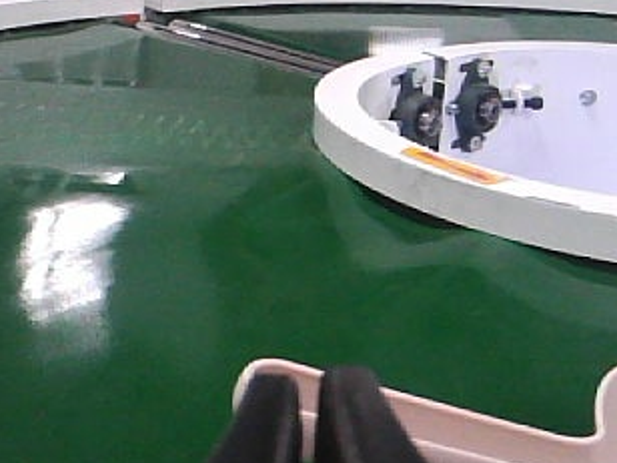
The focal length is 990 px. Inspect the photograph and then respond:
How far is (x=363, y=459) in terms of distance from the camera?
0.330ft

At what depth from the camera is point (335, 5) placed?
65.20 inches

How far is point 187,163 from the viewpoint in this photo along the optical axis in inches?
30.97

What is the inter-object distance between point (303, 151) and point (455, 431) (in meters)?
0.533

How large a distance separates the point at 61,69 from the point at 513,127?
1.687 feet

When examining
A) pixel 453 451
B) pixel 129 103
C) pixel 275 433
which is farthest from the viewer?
pixel 129 103

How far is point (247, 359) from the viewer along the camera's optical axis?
500 millimetres

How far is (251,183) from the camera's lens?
0.746m

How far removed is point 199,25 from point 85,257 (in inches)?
32.68

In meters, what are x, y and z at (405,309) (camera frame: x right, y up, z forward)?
(0.055, -0.044, 0.565)

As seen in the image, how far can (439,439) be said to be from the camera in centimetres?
30.6

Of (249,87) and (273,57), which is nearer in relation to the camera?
(249,87)

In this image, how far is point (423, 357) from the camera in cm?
51.3

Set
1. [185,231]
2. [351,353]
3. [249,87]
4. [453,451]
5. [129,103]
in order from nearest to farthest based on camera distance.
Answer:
[453,451] < [351,353] < [185,231] < [129,103] < [249,87]

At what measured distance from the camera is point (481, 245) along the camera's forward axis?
0.657 metres

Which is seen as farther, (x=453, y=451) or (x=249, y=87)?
(x=249, y=87)

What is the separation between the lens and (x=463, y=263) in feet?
2.062

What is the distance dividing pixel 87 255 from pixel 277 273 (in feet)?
0.386

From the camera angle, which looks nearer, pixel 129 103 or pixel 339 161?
pixel 339 161

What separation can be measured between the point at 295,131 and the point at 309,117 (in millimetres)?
54

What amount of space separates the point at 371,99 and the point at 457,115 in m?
0.181

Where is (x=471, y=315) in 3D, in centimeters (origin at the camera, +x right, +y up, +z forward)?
(9.2, -4.7, 56.1)

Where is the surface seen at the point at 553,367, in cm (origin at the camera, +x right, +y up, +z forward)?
(12.5, -6.9, 51.0)
